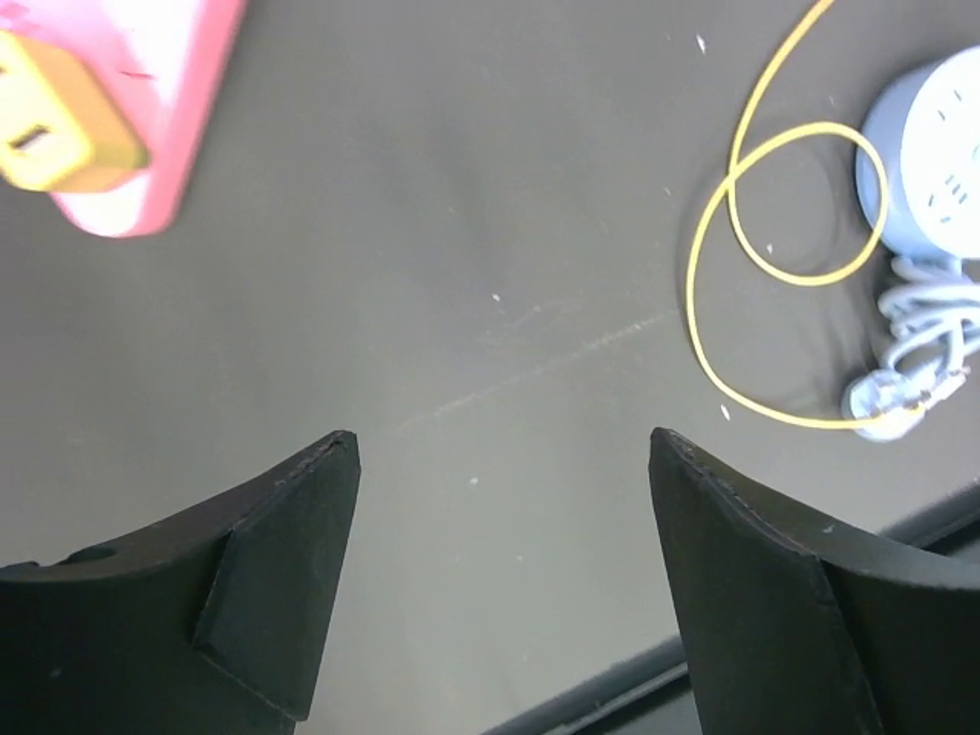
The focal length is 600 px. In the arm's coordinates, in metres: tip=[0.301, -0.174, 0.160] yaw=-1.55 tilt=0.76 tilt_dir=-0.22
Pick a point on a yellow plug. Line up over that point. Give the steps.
Yellow plug: at (66, 138)
Where the gripper would land: (440, 367)
Offset right in the picture ≈ -0.116 m
Offset up in the picture ≈ 0.083 m
Picture right, in the arm's axes = (cos(yaw), sin(yaw)) = (cos(-1.55), sin(-1.55)) = (0.021, -1.000)
Picture up, in the arm's axes = (-sin(yaw), cos(yaw)) = (1.000, 0.021)
Move = offset right × picture right + offset up × picture up = -0.116 × (0.021, -1.000) + 0.083 × (1.000, 0.021) = (0.081, 0.118) m
Target = tip + move = (0.301, -0.174) + (0.081, 0.118) = (0.382, -0.056) m
Length of the move = √(0.081² + 0.118²) = 0.143 m
Lined up to begin with (within 0.02 m)? 0.143 ≥ 0.02, so no
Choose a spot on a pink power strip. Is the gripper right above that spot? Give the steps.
Pink power strip: at (158, 52)
Where the gripper would land: (440, 367)
Offset right in the picture ≈ -0.101 m
Offset up in the picture ≈ 0.121 m
Picture right, in the arm's axes = (cos(yaw), sin(yaw)) = (cos(-1.55), sin(-1.55)) = (0.021, -1.000)
Picture up, in the arm's axes = (-sin(yaw), cos(yaw)) = (1.000, 0.021)
Move = offset right × picture right + offset up × picture up = -0.101 × (0.021, -1.000) + 0.121 × (1.000, 0.021) = (0.119, 0.104) m
Target = tip + move = (0.301, -0.174) + (0.119, 0.104) = (0.420, -0.070) m
Length of the move = √(0.119² + 0.104²) = 0.158 m
Lined up (within 0.02 m)? 0.158 ≥ 0.02, so no
